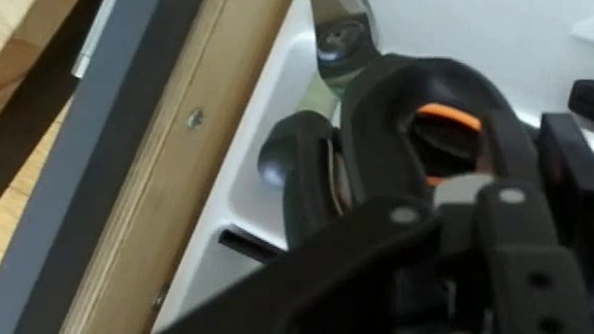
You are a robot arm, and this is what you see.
Operator: Which one is farther, camera-wise: the spot at pixel [273, 31] or the spot at pixel [207, 331]?
Robot: The spot at pixel [273, 31].
Operator: How far is the black scissors at [386, 93] located from the spot at pixel [584, 104]?
Robot: ~7.4 inches.
